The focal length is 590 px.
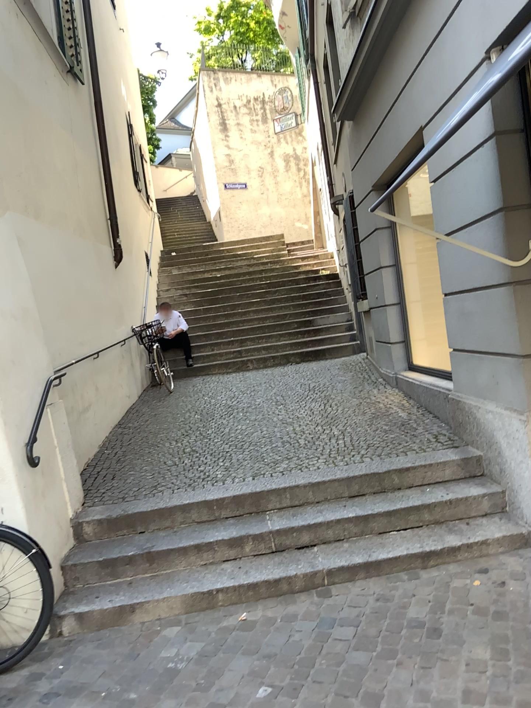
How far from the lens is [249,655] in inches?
105

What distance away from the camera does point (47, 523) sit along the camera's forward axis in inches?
133

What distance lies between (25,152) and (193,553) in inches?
127

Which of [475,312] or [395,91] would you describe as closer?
[475,312]

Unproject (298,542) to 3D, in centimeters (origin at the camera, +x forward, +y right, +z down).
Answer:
(349, 19, 113)

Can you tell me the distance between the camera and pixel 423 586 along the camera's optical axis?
3.03 m

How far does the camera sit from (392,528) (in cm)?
355

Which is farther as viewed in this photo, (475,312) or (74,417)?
(74,417)

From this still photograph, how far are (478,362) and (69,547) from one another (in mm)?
2777

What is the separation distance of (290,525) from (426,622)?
105 cm

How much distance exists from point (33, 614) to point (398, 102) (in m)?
4.30

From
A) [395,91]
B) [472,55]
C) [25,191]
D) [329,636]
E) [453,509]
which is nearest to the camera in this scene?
[329,636]

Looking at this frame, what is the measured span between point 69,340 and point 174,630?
261cm

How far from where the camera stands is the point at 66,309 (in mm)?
4859

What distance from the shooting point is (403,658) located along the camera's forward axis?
2.49m

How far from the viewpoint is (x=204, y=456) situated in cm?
468

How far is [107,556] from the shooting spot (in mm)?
3467

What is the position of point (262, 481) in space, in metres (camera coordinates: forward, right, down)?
(3.94, -0.03, 0.86)

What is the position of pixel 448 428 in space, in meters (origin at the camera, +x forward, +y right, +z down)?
(4.55, 1.40, 0.59)

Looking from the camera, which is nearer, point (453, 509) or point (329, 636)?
point (329, 636)

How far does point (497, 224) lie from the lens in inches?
131

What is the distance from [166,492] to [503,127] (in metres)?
3.02

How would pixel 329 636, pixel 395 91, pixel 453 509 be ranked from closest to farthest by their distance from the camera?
1. pixel 329 636
2. pixel 453 509
3. pixel 395 91
